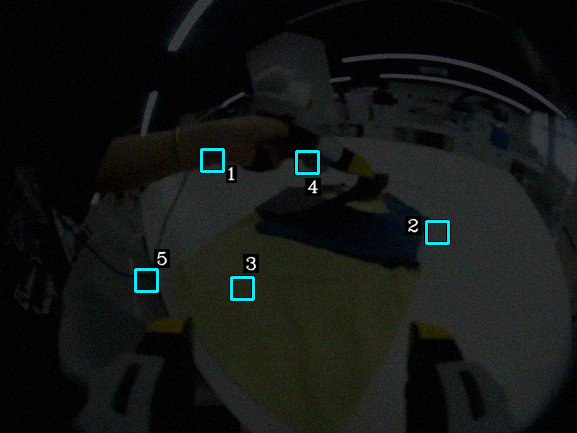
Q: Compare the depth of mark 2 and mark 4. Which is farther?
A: Mark 2.
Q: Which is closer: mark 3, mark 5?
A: Mark 3.
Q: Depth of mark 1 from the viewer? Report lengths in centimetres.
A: 19.1 centimetres.
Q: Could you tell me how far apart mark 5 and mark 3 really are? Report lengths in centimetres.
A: 24.4 centimetres.
